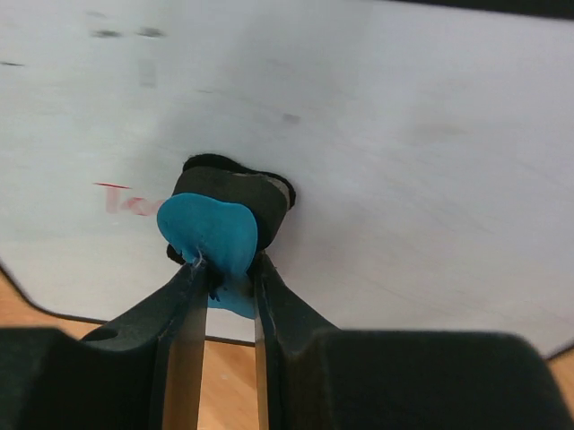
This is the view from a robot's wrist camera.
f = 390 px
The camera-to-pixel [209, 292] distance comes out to five inches.
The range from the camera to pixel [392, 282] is seven inches.
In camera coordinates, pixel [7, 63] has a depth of four inches.
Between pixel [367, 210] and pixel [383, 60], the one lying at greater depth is pixel [367, 210].
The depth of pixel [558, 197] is five inches.
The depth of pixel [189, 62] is four inches.
